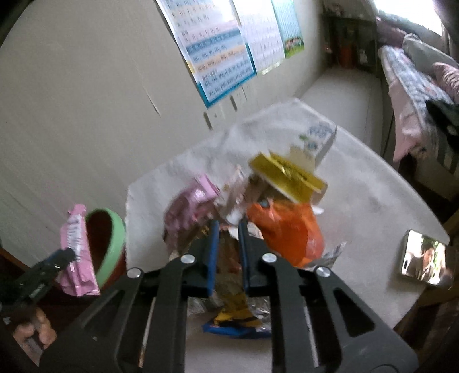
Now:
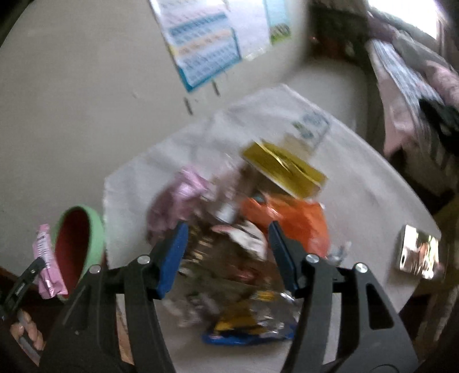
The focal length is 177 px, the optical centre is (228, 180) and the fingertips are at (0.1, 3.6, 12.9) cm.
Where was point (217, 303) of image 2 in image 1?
[219, 294]
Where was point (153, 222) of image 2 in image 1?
[169, 223]
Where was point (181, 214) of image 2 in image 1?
[194, 216]
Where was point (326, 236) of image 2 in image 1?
[320, 238]
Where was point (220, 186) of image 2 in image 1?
[230, 193]
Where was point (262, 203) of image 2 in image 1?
[266, 207]
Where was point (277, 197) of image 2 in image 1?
[278, 202]
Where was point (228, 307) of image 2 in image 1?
[227, 299]
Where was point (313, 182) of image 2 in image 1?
[313, 189]
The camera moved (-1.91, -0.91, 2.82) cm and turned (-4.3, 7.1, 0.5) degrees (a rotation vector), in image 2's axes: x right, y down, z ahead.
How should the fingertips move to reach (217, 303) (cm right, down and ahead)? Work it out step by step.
Match in image 1: (219, 294)
Lens distortion: too large to triangulate
Estimated depth ≈ 15.2 cm
Right of the camera ≈ -1.1 cm
Down from the camera ≈ 12.9 cm
Offset = (right, down, depth) - fingertips = (-1.1, 12.9, 15.2) - (0.1, 3.6, 12.9) = (-1.2, 9.3, 2.3) cm
Between the fingers? no
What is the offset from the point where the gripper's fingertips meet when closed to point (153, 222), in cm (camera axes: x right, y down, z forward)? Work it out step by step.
Match in image 1: (169, 223)
Lens distortion: too large to triangulate
Estimated depth ≈ 19.9 cm
Right of the camera ≈ -9.2 cm
Down from the camera ≈ 5.2 cm
Offset = (right, down, depth) - fingertips = (-9.2, 5.2, 19.9) - (0.1, 3.6, 12.9) = (-9.3, 1.6, 7.0) cm
Between the fingers? no
